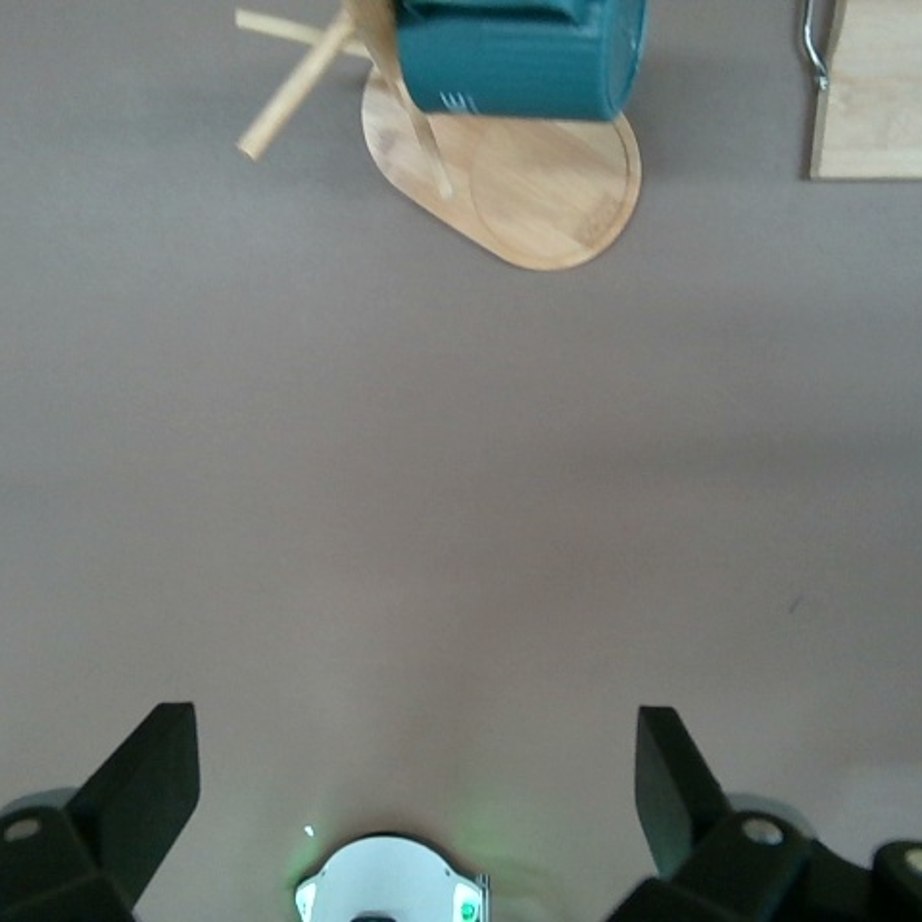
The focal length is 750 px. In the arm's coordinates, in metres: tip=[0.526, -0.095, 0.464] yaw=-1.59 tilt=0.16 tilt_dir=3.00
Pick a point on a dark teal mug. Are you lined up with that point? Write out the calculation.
Dark teal mug: pixel (523, 58)
Spot straight below the gripper: (461, 403)
Offset right in the picture ≈ 0.037 m
Offset up in the picture ≈ 0.194 m
Picture right, in the arm's axes = (cos(yaw), sin(yaw)) = (cos(-1.59), sin(-1.59)) = (-0.019, -1.000)
Picture up, in the arm's axes = (-sin(yaw), cos(yaw)) = (1.000, -0.019)
Move = offset right * picture right + offset up * picture up = 0.037 * (-0.019, -1.000) + 0.194 * (1.000, -0.019) = (0.193, -0.041) m
New position = tip + move = (0.526, -0.095) + (0.193, -0.041) = (0.719, -0.136) m
Length of the move = sqrt(0.193^2 + (-0.041)^2) = 0.197 m
Lined up (within 0.02 m)? 0.197 >= 0.02, so no
